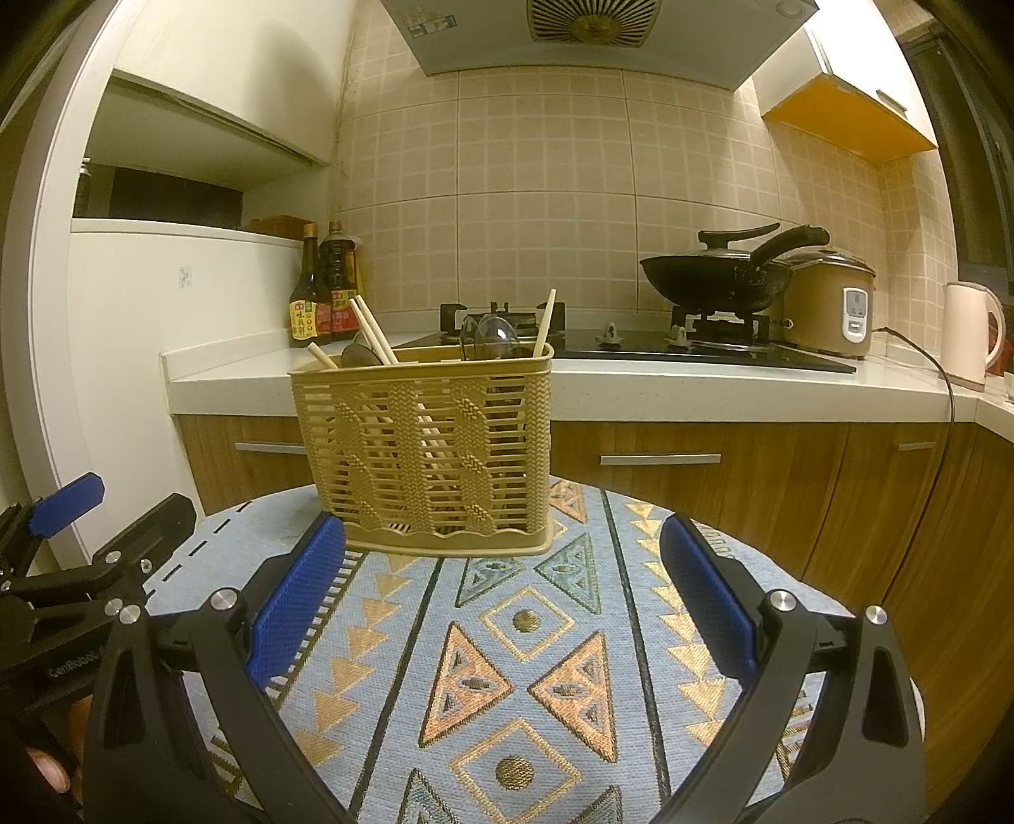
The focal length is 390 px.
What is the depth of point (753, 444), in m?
0.40
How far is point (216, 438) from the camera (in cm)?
46.2
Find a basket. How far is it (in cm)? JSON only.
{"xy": [428, 456], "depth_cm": 25.7}
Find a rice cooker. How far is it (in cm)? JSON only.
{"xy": [829, 296], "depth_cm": 62.9}
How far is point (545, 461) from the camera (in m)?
0.26
